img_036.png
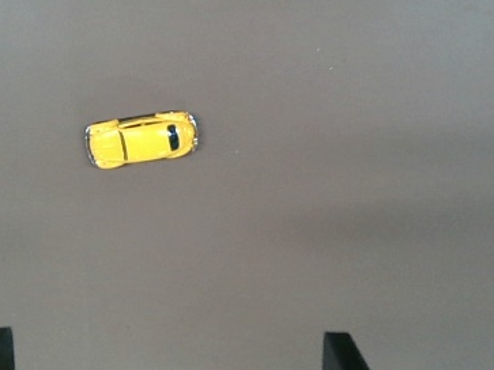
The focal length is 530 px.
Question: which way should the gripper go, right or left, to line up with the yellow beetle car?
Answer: left

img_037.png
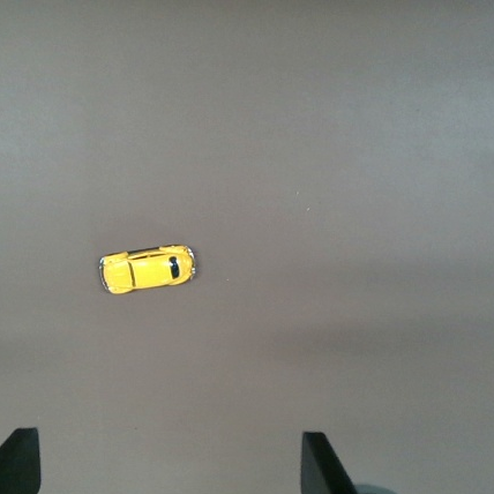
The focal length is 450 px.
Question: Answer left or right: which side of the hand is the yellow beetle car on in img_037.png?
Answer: left

